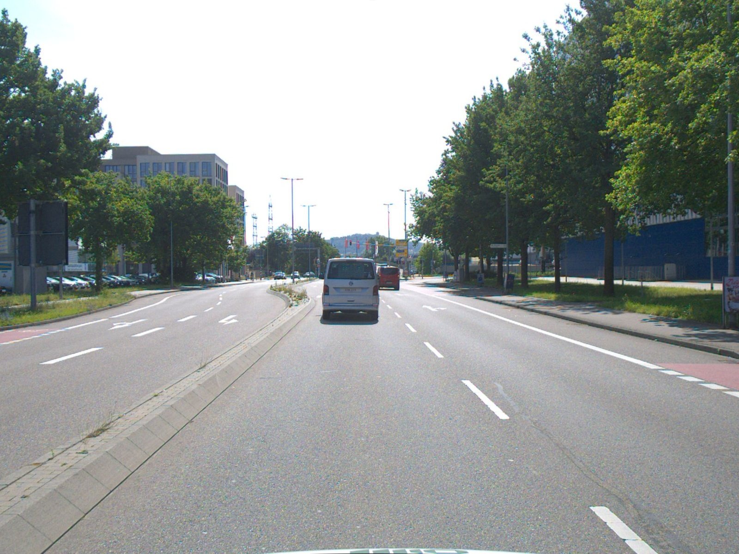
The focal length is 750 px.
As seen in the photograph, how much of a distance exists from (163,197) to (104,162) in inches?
1423

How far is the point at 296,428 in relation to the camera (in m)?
7.56

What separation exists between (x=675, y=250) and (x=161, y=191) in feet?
159

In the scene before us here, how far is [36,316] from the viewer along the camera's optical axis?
29008mm

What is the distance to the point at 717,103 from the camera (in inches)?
706

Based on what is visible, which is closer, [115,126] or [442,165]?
[115,126]

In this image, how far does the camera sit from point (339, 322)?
76.0ft

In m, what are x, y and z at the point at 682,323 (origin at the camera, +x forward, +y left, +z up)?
(20.49, -8.60, -1.22)

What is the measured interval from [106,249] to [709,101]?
4679 cm

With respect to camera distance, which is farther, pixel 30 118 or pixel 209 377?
pixel 30 118

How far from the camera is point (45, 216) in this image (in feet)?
110

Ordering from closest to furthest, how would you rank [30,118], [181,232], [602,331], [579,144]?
[602,331] < [30,118] < [579,144] < [181,232]

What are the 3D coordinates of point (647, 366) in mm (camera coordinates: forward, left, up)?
(12666, -4726, -1448)

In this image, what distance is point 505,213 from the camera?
49.1 meters

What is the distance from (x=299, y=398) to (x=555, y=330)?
493 inches

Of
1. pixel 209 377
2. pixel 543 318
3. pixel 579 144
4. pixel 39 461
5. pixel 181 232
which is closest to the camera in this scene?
pixel 39 461

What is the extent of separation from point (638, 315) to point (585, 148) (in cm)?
1407

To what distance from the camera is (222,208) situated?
7753cm

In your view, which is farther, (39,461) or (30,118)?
(30,118)

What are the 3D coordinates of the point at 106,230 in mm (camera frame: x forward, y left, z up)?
(55108, 19465, 3268)

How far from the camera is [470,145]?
57.0 m

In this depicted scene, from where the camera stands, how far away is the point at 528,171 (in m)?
41.0

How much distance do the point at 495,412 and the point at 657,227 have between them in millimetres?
64444
